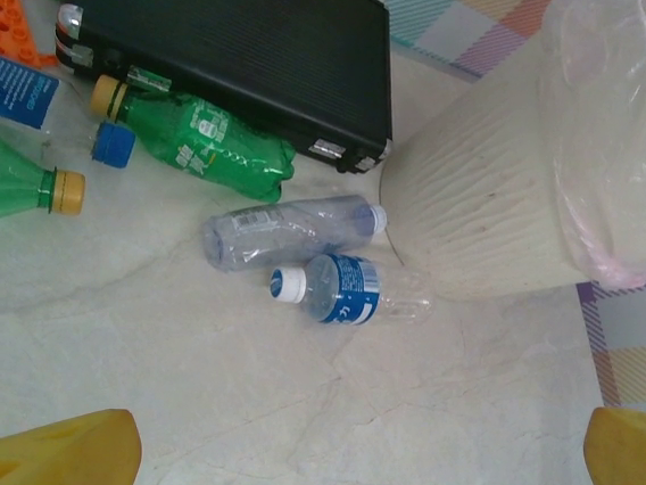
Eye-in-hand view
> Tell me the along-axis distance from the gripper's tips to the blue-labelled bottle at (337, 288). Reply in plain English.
The forward distance from the fingertips along the gripper's pointing direction to the blue-labelled bottle at (337, 288) is 265 millimeters.
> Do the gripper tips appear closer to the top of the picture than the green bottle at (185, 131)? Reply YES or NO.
NO.
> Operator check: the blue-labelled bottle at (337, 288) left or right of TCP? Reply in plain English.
In this image, the blue-labelled bottle at (337, 288) sits on the gripper's left.
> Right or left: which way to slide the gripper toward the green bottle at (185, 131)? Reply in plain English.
For alignment with the green bottle at (185, 131), the direction of travel is left.
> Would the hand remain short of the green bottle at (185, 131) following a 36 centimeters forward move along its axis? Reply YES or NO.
NO.
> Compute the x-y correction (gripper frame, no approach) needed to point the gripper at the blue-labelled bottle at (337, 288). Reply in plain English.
To center the blue-labelled bottle at (337, 288) on the tool axis, the gripper moves 17 millimeters to the left and 113 millimeters down.
